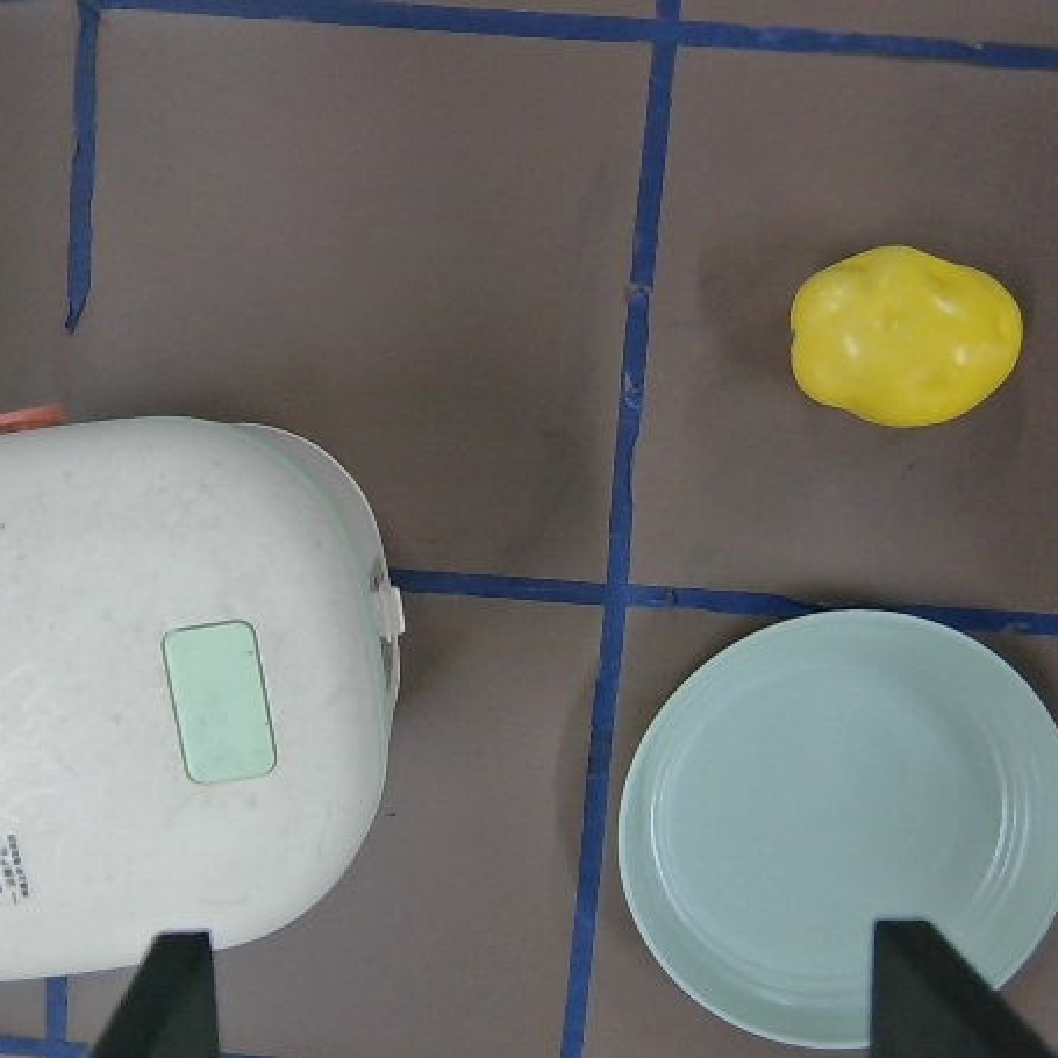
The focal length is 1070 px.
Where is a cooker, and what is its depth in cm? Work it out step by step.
Pixel: (56, 698)
Opposite edges: (33, 411), (105, 965)
Apparent span = sqrt((105 - 33)**2 + (965 - 411)**2) = 559 px
Actual span ~ 17.0 cm
Depth = focal length * actual span / apparent span = 1070 * 17.0 / 559 = 32.5 cm
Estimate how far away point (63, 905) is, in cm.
31.1
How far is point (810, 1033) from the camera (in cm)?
48.7
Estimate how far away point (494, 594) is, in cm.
48.0
